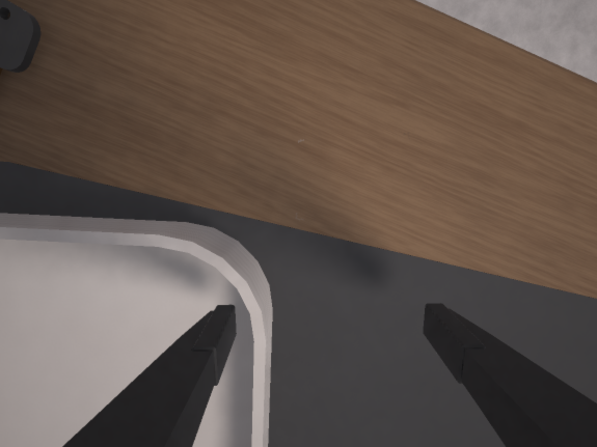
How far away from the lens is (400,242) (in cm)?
12.6

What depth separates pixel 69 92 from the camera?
0.387 feet

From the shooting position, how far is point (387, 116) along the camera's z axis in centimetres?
11.8

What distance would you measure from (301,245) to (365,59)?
7.4cm

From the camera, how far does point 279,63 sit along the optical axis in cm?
11.5

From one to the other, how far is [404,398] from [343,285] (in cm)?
6.1

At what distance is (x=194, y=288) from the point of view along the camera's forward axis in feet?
0.417

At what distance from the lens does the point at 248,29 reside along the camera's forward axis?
0.371 ft

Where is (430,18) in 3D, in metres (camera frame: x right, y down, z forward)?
(0.048, -0.074, 0.112)

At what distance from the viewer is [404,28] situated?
11.2 cm

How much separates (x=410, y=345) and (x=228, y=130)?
0.386ft

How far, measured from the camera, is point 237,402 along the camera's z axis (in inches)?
5.36

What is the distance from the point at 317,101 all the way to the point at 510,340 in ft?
0.425

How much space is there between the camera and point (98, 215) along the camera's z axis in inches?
4.95

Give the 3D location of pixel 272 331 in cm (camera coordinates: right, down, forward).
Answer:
(-1.1, 4.7, 13.3)

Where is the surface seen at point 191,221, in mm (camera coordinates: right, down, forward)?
(-43, -1, 125)

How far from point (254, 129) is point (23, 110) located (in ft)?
0.290

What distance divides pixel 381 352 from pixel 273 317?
1.95 inches
